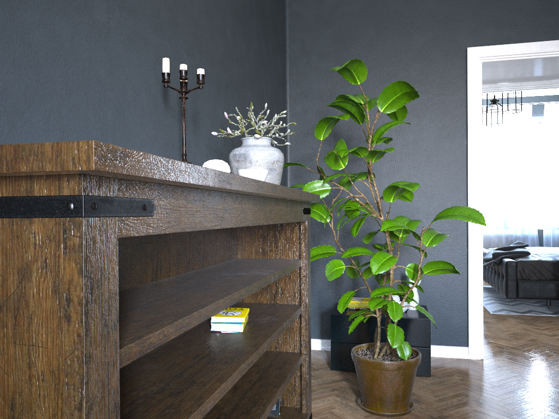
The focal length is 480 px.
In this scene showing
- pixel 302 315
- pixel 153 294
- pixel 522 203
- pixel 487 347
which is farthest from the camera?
pixel 522 203

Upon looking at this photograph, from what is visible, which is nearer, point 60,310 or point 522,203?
point 60,310

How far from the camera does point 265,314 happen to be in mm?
2211

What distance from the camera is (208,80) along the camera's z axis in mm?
2267

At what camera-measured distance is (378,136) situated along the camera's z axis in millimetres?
2621

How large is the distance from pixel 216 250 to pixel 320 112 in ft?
6.45

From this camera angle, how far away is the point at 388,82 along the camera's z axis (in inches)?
146

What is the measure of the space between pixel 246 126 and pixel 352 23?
1538mm

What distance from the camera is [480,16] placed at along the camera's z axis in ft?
11.6

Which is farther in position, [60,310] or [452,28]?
[452,28]

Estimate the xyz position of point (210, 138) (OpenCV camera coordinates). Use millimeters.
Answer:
(-326, -372, 2283)

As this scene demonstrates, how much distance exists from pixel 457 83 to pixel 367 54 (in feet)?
2.31

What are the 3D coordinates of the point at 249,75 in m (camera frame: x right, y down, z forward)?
(-0.18, -0.85, 2.91)

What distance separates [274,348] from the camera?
8.14ft

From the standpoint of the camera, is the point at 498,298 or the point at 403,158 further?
the point at 498,298

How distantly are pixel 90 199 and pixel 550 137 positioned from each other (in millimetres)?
8312

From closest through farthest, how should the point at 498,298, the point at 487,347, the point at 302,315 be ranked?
the point at 302,315 → the point at 487,347 → the point at 498,298

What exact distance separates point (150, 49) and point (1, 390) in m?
1.33

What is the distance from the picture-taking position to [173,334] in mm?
1016

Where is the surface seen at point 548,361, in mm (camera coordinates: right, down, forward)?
(1924, 1035, 3458)

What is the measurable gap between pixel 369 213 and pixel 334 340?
1086 millimetres

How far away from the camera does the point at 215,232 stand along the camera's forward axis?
7.29 feet

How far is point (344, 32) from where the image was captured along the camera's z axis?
3.77 metres
